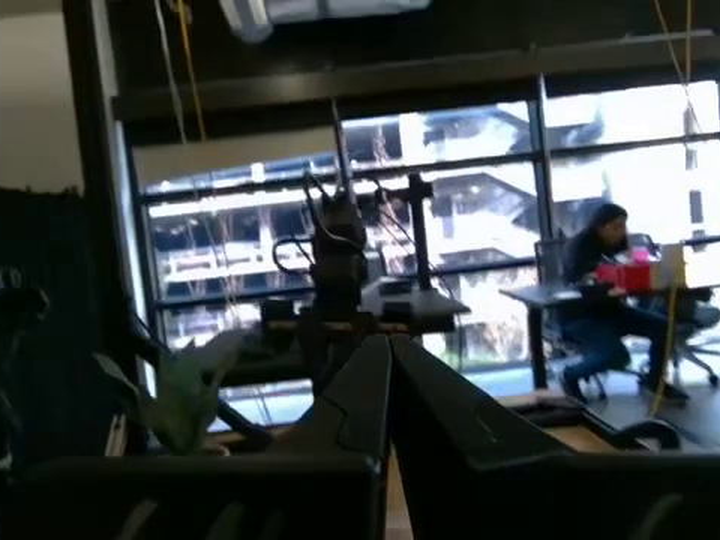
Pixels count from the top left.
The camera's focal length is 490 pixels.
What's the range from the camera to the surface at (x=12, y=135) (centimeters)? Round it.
260
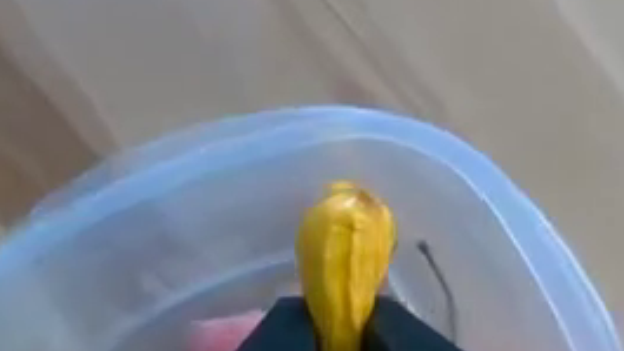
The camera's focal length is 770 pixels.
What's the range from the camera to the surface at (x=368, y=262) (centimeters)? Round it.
10
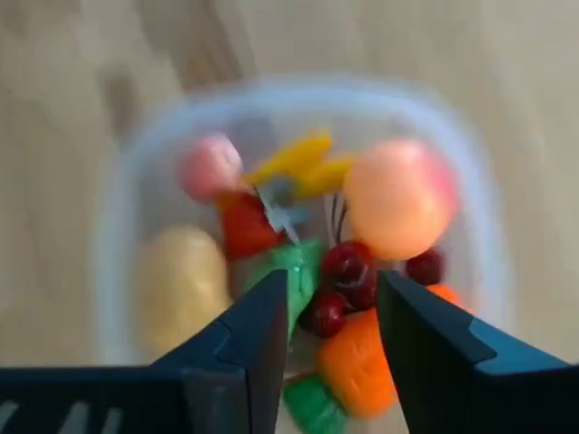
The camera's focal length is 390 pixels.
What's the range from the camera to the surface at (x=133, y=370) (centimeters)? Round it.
4
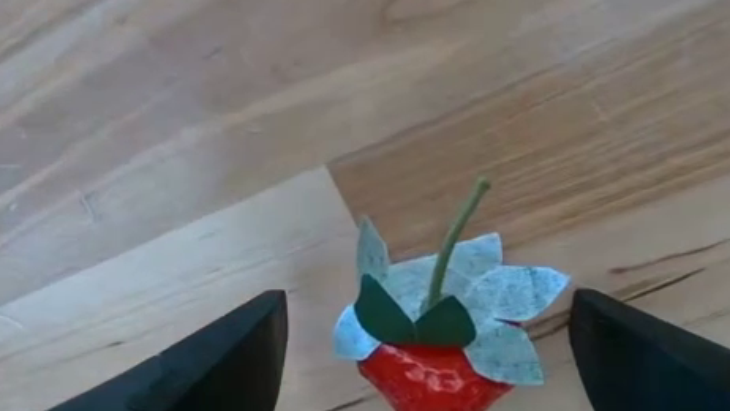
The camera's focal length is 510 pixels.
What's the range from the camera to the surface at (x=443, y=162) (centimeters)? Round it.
10
